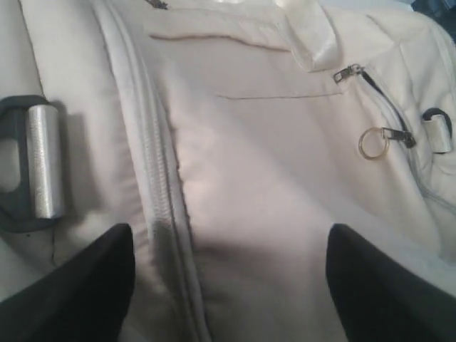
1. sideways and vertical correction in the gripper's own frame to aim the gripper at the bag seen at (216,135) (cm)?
0.6 cm to the left, 3.0 cm up
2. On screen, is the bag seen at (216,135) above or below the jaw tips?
above
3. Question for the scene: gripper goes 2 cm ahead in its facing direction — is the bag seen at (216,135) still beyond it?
yes
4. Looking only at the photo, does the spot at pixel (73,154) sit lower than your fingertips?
no
